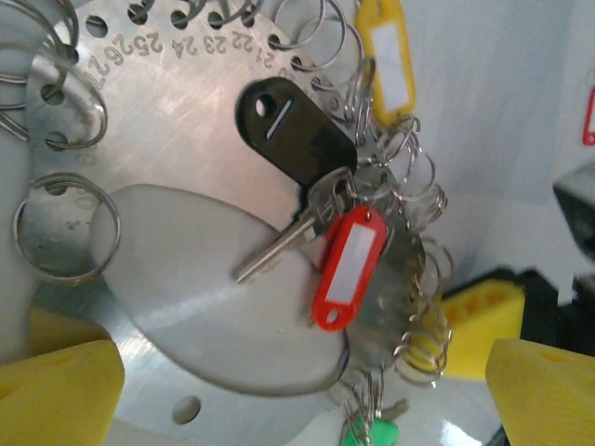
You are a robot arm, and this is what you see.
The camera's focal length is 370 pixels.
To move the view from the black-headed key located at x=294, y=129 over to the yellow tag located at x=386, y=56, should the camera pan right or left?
right
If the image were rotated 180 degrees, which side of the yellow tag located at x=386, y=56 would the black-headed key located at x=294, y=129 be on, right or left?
right
